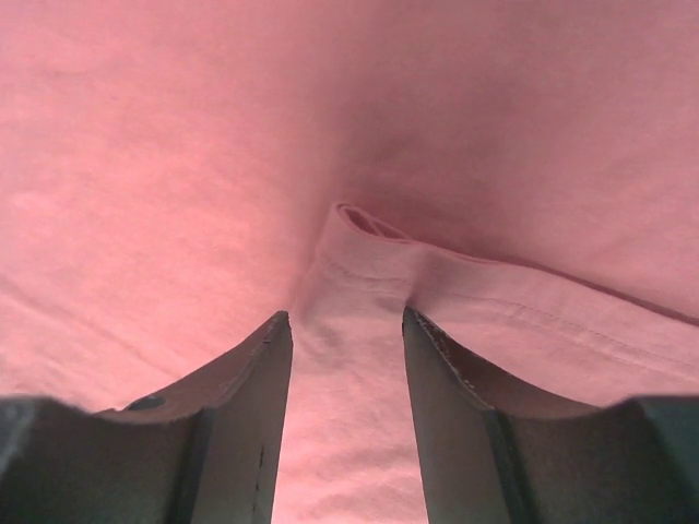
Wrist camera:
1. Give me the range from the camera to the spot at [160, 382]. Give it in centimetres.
24.4 cm
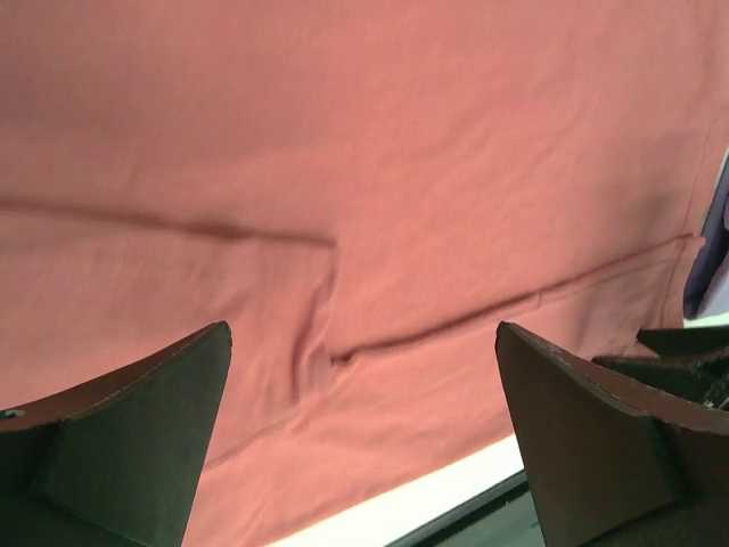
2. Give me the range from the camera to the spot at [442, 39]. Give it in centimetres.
21.5 cm
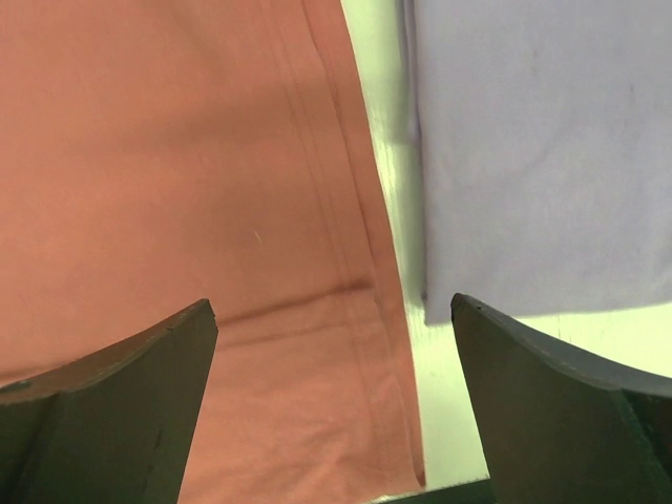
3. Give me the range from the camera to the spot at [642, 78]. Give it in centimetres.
18.4 cm
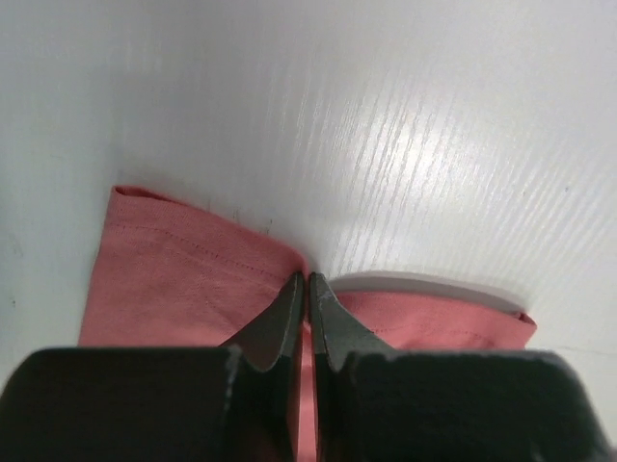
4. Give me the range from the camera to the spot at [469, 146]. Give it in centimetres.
12.9 cm
